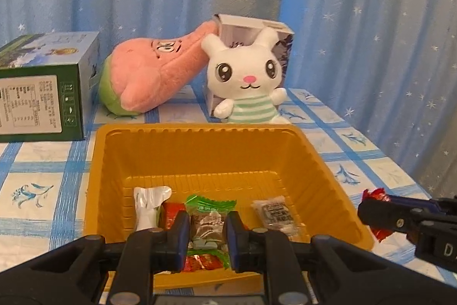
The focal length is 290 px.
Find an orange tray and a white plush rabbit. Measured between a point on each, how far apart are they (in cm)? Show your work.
Orange tray: at (243, 163), depth ≈ 40.1 cm
White plush rabbit: at (243, 75), depth ≈ 42.9 cm
Difference across the image ≈ 13.3 cm
Depth difference = 42.9 − 40.1 = 2.8 cm
Distance = √(difference across the image² + depth difference²) = √(13.3² + 2.8²) = 13.6 cm
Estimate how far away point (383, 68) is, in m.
0.70
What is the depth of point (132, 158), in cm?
35.8
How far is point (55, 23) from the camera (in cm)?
64.0
